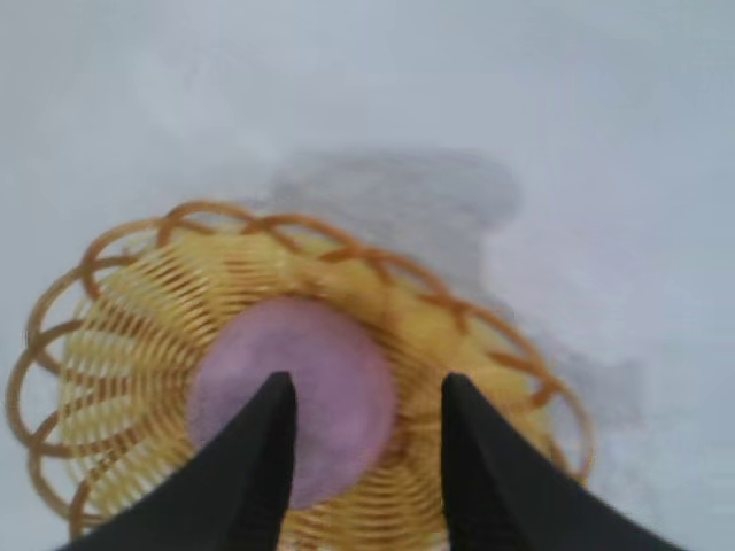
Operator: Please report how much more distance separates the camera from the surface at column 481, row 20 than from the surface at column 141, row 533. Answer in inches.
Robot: About 6.0 inches.
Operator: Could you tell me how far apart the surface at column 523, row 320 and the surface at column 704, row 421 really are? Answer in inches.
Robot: About 3.0 inches.
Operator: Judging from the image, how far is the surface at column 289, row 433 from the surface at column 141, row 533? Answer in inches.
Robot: About 1.8 inches.
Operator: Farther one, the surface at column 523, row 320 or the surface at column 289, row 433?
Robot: The surface at column 523, row 320.
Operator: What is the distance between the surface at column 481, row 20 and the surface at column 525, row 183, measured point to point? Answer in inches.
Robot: About 2.5 inches.
